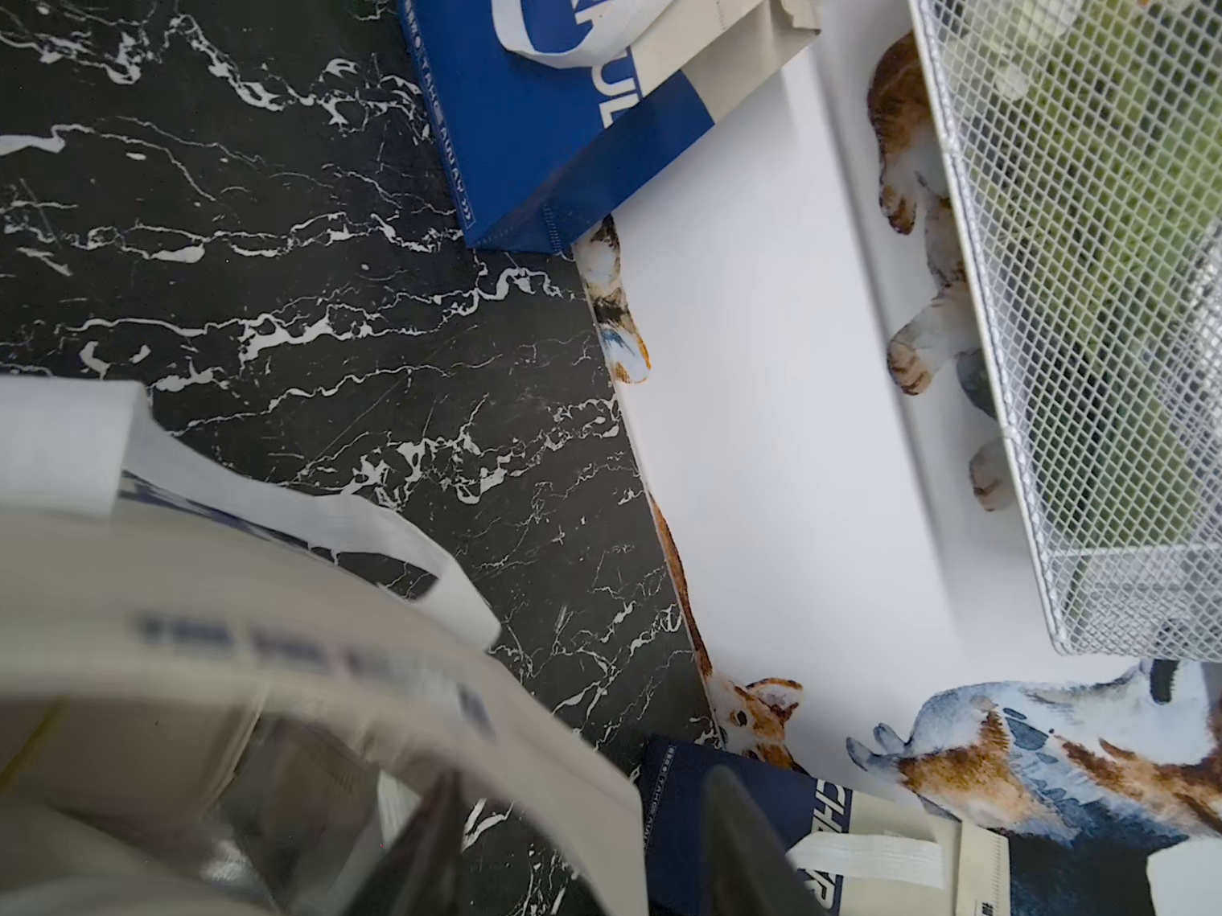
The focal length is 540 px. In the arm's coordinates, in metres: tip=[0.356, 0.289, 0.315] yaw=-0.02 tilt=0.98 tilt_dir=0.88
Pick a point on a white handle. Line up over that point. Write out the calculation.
White handle: pixel (591, 51)
Spot straight below the gripper: (591, 797)
Gap right in the image ~ 0.103 m
Gap up in the image ~ 0.348 m
Image right, in the arm's axes = (cos(yaw), sin(yaw)) = (cos(-0.02), sin(-0.02)) = (1.000, -0.020)
Image up, in the arm's axes = (-sin(yaw), cos(yaw)) = (0.020, 1.000)
Move = gap right * image right + gap up * image up = 0.103 * (1.000, -0.020) + 0.348 * (0.020, 1.000) = (0.110, 0.346) m
Goal = tip + move = (0.356, 0.289) + (0.110, 0.346) = (0.466, 0.635) m
Length of the move = sqrt(0.110**2 + 0.346**2) = 0.363 m
Lined up to begin with (within 0.02 m)? 0.363 >= 0.02, so no
